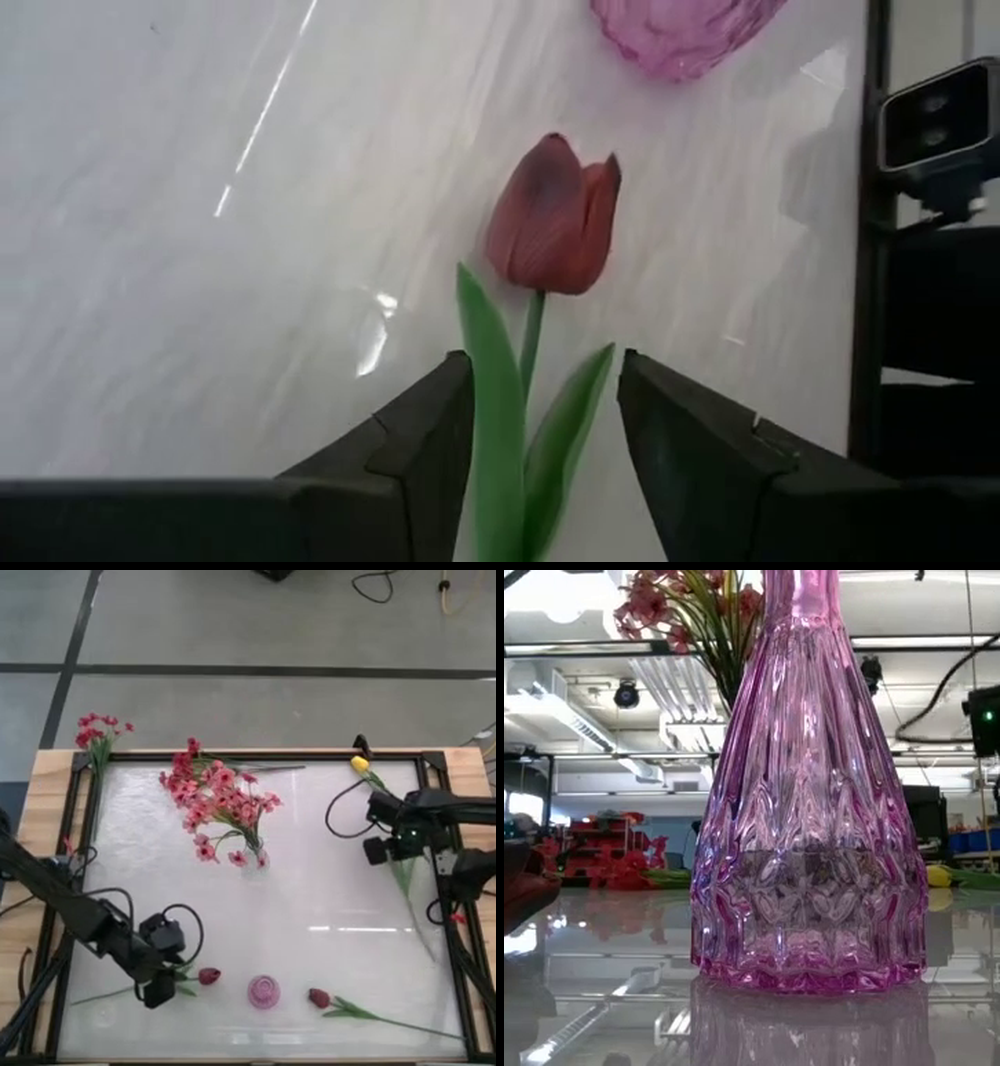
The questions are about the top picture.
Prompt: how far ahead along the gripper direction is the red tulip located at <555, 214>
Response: That'd be 42 millimeters.

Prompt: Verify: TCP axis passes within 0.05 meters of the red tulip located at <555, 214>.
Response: yes

